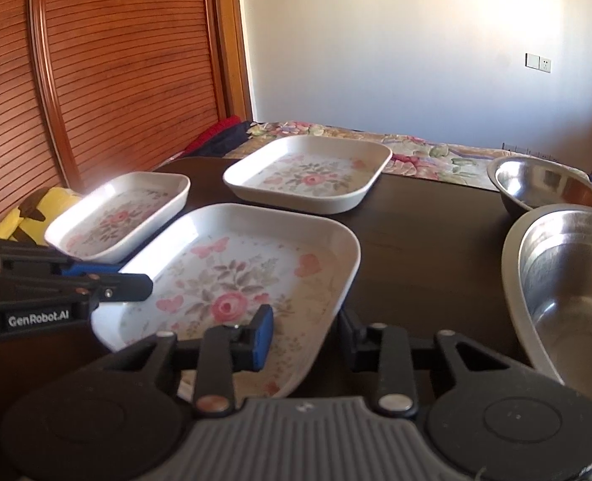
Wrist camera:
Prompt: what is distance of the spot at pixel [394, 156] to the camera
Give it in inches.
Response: 40.8 inches

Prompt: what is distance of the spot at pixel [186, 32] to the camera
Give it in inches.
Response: 34.9 inches

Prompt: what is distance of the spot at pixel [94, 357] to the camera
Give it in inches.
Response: 6.2 inches

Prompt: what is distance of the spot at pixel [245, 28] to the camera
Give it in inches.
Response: 72.8 inches

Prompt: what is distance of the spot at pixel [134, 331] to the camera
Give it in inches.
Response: 6.2 inches

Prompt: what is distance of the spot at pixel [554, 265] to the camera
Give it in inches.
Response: 5.2 inches

